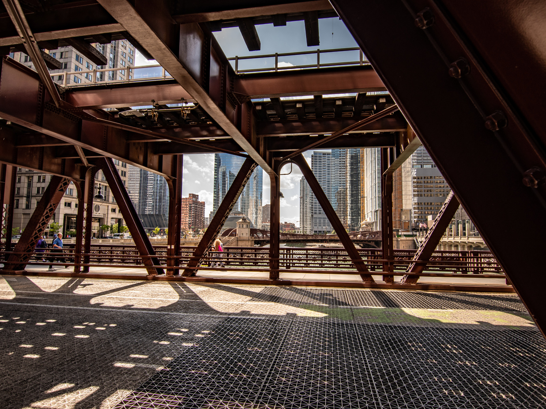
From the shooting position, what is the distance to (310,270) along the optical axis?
34.4 feet

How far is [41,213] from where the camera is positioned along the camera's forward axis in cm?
1329

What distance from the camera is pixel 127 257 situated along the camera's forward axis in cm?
1150

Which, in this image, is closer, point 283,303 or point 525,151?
point 525,151

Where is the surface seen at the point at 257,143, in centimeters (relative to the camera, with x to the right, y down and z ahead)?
(-48, -187, 983)

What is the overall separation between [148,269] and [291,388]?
10.0 meters

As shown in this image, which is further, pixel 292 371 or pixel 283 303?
pixel 283 303

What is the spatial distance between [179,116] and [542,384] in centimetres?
975

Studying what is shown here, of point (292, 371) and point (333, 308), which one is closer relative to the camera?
point (292, 371)

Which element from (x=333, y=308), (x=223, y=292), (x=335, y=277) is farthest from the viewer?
(x=335, y=277)

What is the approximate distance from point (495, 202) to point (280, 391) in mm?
3184

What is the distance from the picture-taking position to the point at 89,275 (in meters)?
12.3

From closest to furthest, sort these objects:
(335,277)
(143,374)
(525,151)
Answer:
(525,151), (143,374), (335,277)

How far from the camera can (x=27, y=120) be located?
713cm

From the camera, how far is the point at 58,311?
7059 millimetres

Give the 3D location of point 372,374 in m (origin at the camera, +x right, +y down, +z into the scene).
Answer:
(1.24, 2.13, 3.98)

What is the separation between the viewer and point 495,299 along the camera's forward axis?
863 centimetres

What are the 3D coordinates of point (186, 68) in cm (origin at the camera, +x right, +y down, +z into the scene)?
(-136, -215, 509)

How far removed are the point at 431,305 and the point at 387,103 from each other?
17.5 ft

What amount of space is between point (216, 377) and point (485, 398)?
9.92 ft

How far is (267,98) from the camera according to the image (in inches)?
318

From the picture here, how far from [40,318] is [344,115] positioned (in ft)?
29.5

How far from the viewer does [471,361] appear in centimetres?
438
